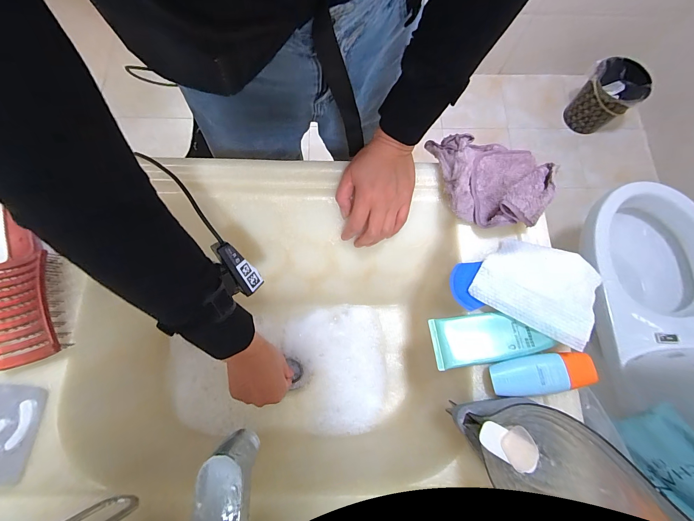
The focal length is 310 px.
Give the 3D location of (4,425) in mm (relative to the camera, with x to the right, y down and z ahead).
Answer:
(-367, 177, 329)

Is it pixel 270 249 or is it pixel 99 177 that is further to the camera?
pixel 270 249

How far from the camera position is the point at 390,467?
36.5 centimetres

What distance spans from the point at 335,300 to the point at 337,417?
0.583 feet

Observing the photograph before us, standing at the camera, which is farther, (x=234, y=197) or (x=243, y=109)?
(x=243, y=109)

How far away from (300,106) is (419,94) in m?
0.191

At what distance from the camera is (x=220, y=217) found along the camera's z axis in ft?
1.402

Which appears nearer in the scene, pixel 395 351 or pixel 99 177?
pixel 99 177

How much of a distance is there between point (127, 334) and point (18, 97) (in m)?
0.335

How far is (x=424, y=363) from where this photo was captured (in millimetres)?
462

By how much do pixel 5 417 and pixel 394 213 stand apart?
1.619 feet

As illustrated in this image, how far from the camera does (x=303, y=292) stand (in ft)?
1.636

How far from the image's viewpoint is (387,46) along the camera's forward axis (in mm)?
411

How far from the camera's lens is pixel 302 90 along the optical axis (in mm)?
411

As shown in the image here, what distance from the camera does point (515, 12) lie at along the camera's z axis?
27.6cm

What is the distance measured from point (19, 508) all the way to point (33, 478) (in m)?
0.025

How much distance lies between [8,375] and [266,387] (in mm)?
278

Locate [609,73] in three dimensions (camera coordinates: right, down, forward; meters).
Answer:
(1.114, -0.793, 1.303)

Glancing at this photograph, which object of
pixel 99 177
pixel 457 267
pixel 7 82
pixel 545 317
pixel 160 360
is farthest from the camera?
pixel 160 360

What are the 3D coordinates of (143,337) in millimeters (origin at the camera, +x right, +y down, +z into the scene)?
(-295, 112, 443)

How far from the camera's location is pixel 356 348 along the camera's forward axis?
1.640ft

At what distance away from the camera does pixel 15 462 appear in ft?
1.057

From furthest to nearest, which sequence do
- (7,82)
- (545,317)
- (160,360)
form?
(160,360)
(545,317)
(7,82)
